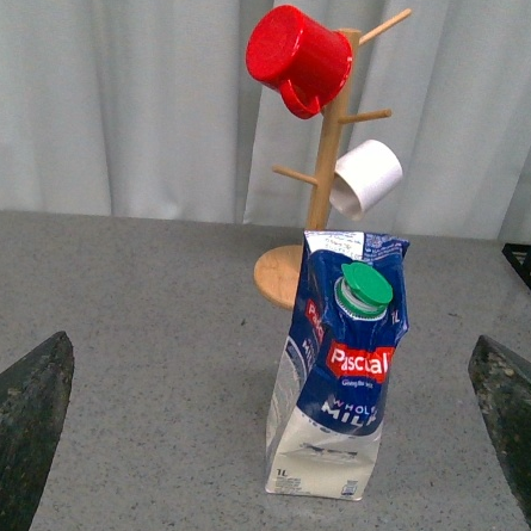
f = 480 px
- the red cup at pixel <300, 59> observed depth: 392 millimeters.
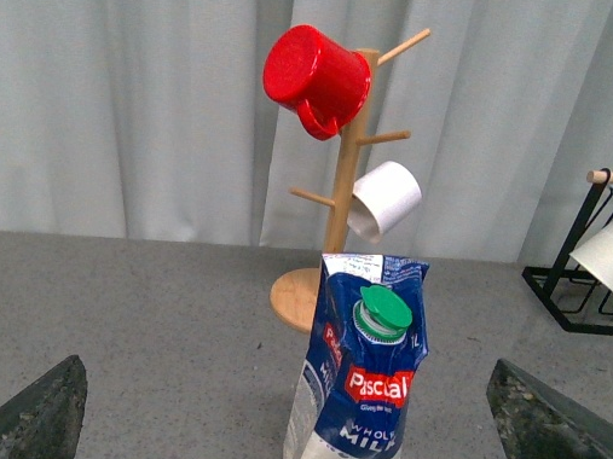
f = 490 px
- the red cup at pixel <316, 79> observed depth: 391 millimeters.
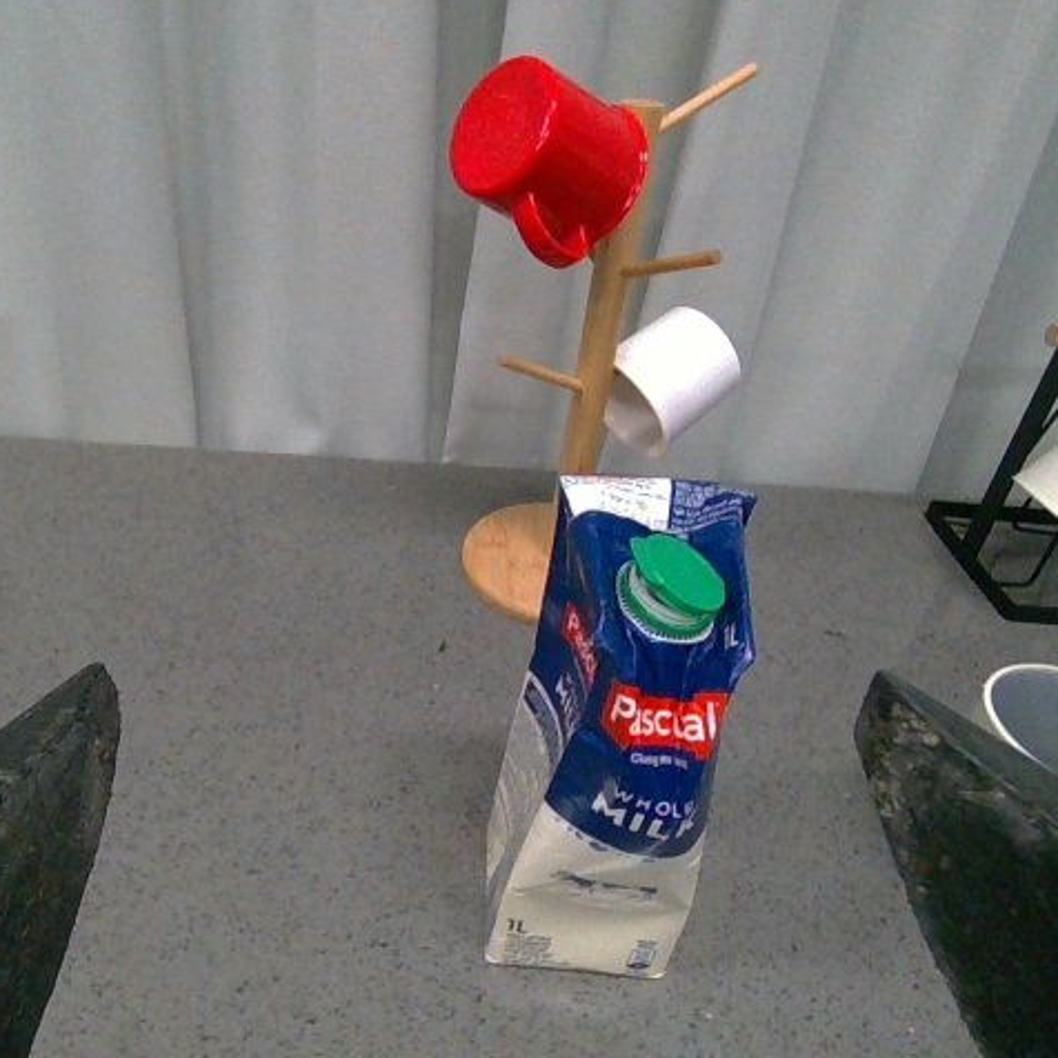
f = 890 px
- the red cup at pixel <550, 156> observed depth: 393 millimeters.
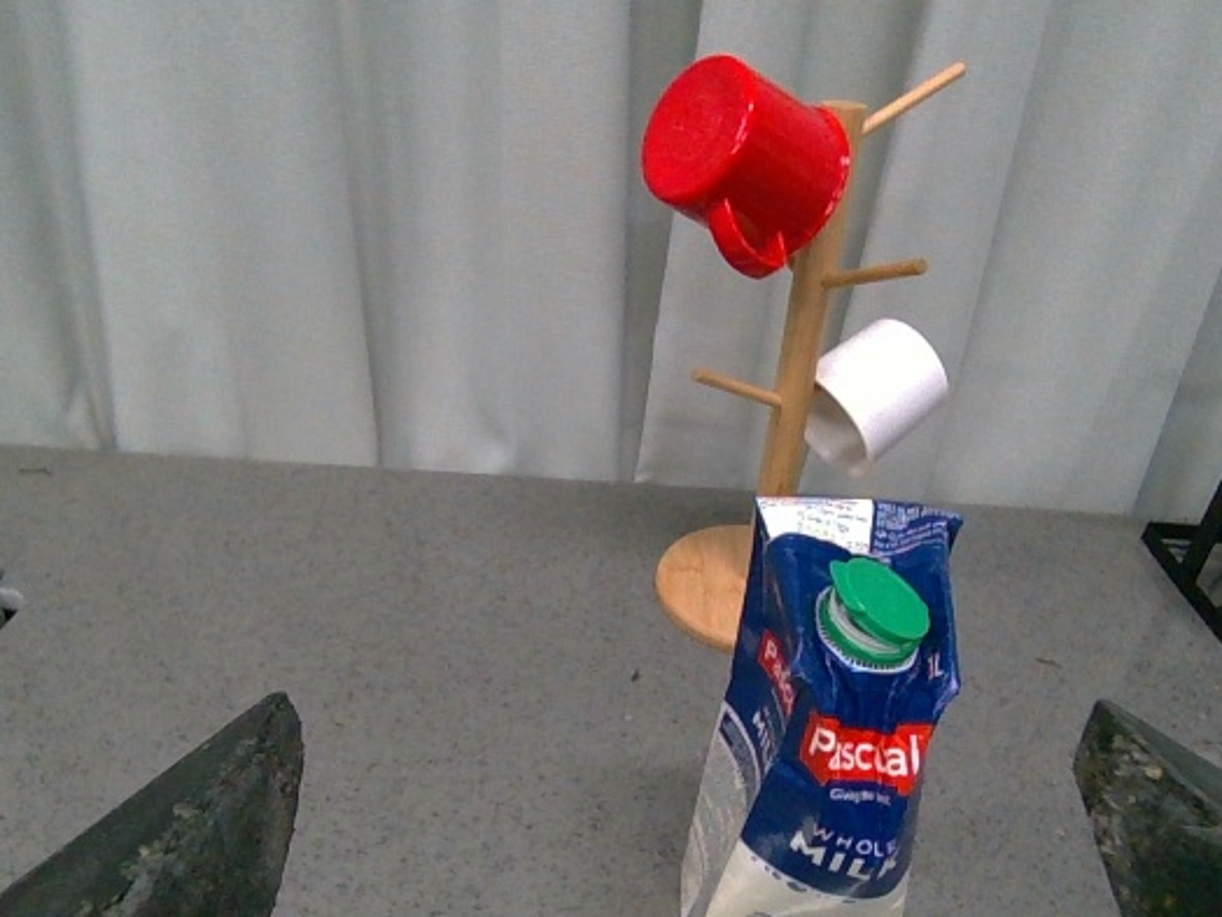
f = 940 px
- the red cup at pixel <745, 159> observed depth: 391 millimeters.
